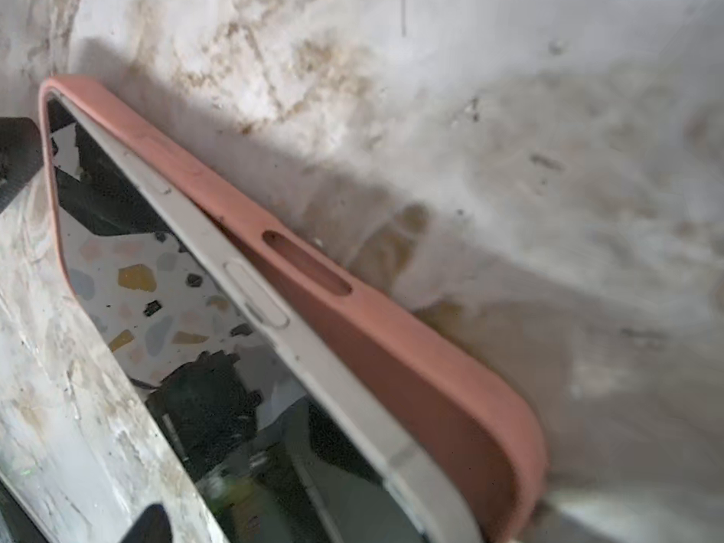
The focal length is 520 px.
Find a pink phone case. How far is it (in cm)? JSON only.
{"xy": [450, 400], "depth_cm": 8.3}
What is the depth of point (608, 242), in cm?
7.1
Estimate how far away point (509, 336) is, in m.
0.085
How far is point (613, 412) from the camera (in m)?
0.077
